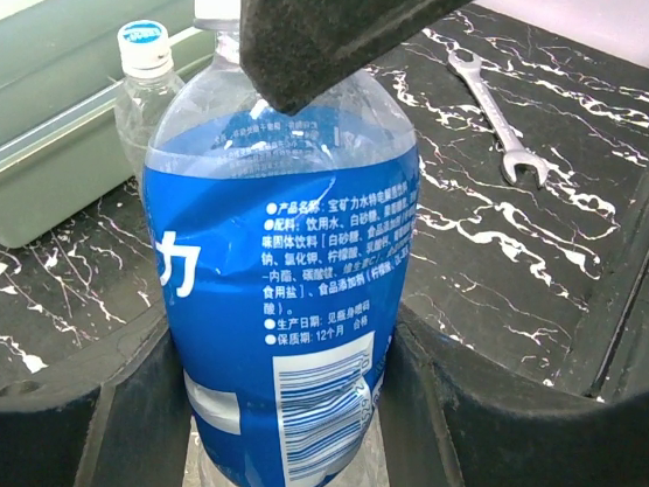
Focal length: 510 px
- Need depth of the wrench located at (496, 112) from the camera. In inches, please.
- Maybe 23.4 inches.
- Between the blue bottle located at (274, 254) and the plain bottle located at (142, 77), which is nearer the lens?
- The blue bottle is the nearer one.
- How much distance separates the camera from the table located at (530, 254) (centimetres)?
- It's about 49.1 centimetres away.
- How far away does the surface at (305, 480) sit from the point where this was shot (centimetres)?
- I'd say 10.8 centimetres.
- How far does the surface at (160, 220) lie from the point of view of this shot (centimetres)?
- It's 9.2 centimetres away.
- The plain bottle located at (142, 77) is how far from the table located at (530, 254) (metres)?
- approx 0.377 metres
